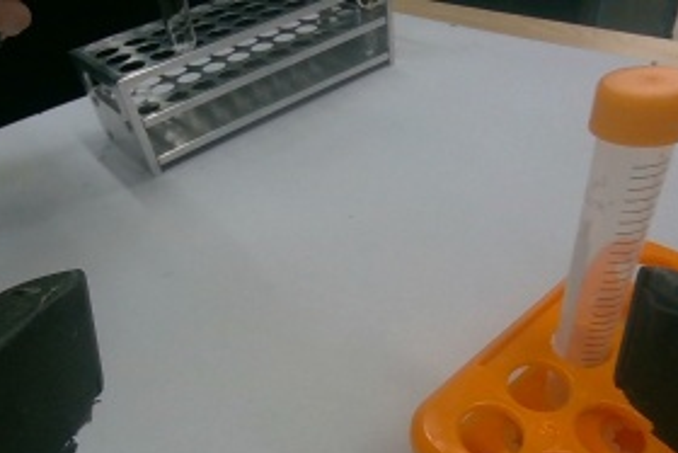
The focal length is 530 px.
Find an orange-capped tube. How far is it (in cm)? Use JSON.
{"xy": [645, 107], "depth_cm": 11.0}
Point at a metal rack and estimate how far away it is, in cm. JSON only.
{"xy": [282, 47], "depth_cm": 41.6}
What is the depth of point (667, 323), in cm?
7.2
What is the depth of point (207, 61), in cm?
38.6
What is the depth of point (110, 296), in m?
0.297
